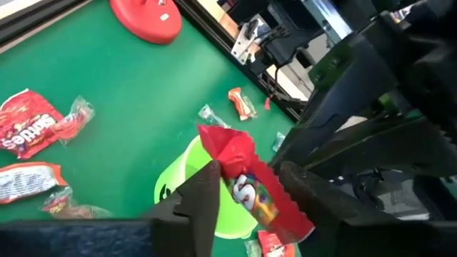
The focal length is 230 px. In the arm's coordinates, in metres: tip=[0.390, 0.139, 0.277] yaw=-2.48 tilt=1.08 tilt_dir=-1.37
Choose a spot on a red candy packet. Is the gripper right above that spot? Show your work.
Red candy packet: at (245, 181)
Going straight down, the gripper lands at: (101, 236)
Gap right in the picture ≈ -0.007 m (as if seen from straight overhead; perspective puts the point's pixel right of the landing spot)
Gap up in the picture ≈ -0.007 m (as if seen from straight overhead; perspective puts the point's pixel above the landing spot)
Picture right, in the arm's axes = (cos(yaw), sin(yaw)) = (cos(-2.48), sin(-2.48)) = (-0.789, -0.614)
Picture up, in the arm's axes = (-sin(yaw), cos(yaw)) = (0.614, -0.789)
Move = gap right · picture right + gap up · picture up = -0.007 · (-0.789, -0.614) + (-0.007) · (0.614, -0.789) = (0.001, 0.010) m
New position = tip + move = (0.390, 0.139) + (0.001, 0.010) = (0.391, 0.149) m
Distance to move = √(0.001² + 0.010²) = 0.010 m
Lined up (within 0.02 m)? 0.010 < 0.02, so yes
